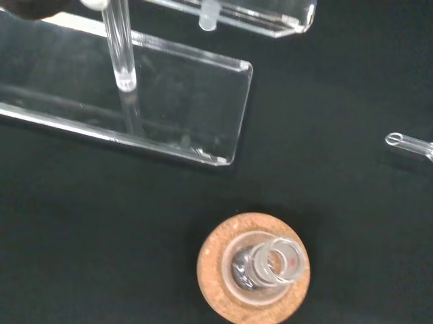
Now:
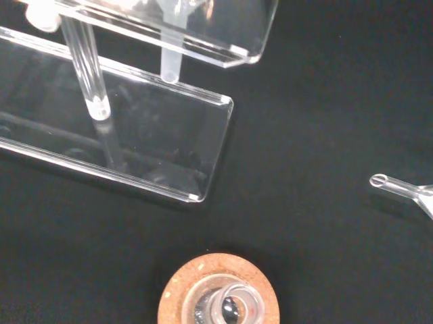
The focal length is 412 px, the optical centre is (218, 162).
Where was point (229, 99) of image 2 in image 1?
[249, 65]
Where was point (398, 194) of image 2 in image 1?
[412, 151]
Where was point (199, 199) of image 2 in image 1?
[227, 162]
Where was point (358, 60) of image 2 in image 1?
[371, 21]
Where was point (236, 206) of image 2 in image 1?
[261, 168]
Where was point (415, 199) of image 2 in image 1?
[427, 155]
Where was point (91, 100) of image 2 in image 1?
[119, 71]
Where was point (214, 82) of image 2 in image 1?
[232, 49]
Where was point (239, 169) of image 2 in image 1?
[262, 132]
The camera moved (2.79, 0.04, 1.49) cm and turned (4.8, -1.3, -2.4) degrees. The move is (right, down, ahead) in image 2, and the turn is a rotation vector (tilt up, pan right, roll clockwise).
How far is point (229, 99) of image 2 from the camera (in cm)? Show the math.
In image 1: (249, 65)
Lens distortion: small
Corrected for the turn = (249, 65) rotated by (-4.8, 1.3, 2.4) degrees = (261, 102)
Shift in x = 261 - 229 = 32 px
Pixels from centre = 261 - 218 = 43 px
Depth = (focal length · move right - pixels from centre · move ahead) / shift = (412 · 2.79 - 43 · 1.49) / 32 = (1149.48 - 64.07) / 32 = 1085.41 / 32 = 33.9 cm
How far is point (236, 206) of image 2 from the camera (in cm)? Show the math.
In image 1: (261, 168)
Lens distortion: small
Corrected for the turn = (261, 168) rotated by (-4.8, 1.3, 2.4) degrees = (270, 205)
Shift in x = 270 - 236 = 34 px
Pixels from centre = 270 - 218 = 52 px
Depth = (focal length · move right - pixels from centre · move ahead) / shift = (412 · 2.79 - 52 · 1.49) / 34 = (1149.48 - 77.48) / 34 = 1072 / 34 = 31.5 cm
